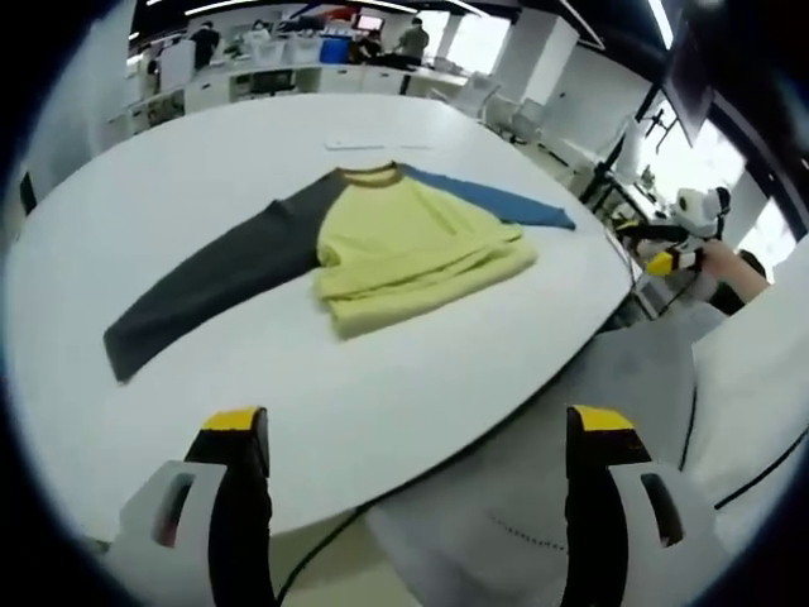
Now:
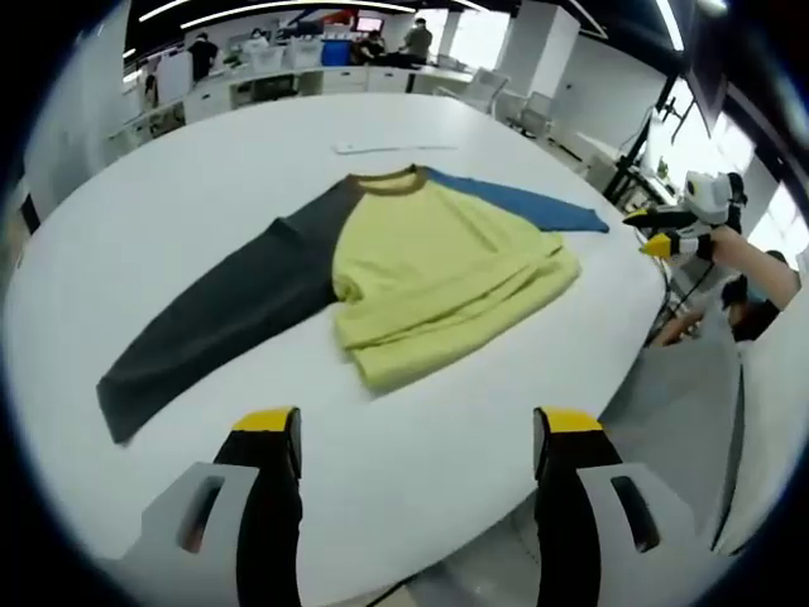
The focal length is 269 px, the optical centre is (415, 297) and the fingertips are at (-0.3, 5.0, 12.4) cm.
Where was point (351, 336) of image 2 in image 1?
[327, 290]
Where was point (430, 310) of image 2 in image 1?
[393, 276]
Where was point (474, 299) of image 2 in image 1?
[432, 270]
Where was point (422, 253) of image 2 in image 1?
[392, 233]
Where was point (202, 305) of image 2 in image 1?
[207, 266]
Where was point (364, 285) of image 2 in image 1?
[342, 254]
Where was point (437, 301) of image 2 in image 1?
[400, 269]
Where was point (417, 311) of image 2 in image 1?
[383, 276]
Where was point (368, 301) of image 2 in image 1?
[344, 266]
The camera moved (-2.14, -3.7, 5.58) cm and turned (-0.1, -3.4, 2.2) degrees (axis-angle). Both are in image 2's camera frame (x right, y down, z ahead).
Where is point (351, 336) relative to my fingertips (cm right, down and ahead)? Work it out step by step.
In image 1: (327, 290)
Lens distortion: small
With the camera's turn undone = (327, 290) rotated by (0.1, 3.4, -2.2) degrees = (344, 293)
Parallax in y = 293 - 336 = -43 px
Pixels from centre = 293 - 297 = -4 px
Depth = (focal length × move down - pixels from centre × move ahead) / parallax = (269 × (-3.7) - (-4) × 5.58) / (-43) = (-995.3 - (-22.32)) / (-43) = -972.98 / (-43) = 22.6 cm
Right of the camera ≈ -5.5 cm
Down from the camera ≈ 3.4 cm
From the fingertips = (right, down, depth) - fingertips = (-5.5, 3.4, 22.6) - (-0.3, 5.0, 12.4) = (-5.2, -1.6, 10.2) cm
Between the fingers? no
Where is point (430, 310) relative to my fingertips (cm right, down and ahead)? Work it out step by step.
In image 1: (393, 276)
Lens distortion: small
With the camera's turn undone = (393, 276) rotated by (0.1, 3.4, -2.2) degrees = (408, 276)
Parallax in y = 276 - 310 = -34 px
Pixels from centre = 276 - 297 = -21 px
Depth = (focal length × move down - pixels from centre × move ahead) / parallax = (269 × (-3.7) - (-21) × 5.58) / (-34) = (-995.3 - (-117.18)) / (-34) = -878.12 / (-34) = 25.8 cm
Right of the camera = (x - centre x) × depth / focal length = (430 - 415) × 25.8 / 269 = 1.4 cm
Down from the camera = (y - centre y) × depth / focal length = (310 - 297) × 25.8 / 269 = 1.2 cm
From the fingertips = (right, down, depth) - fingertips = (1.4, 1.2, 25.8) - (-0.3, 5.0, 12.4) = (1.7, -3.8, 13.4) cm
Between the fingers? no
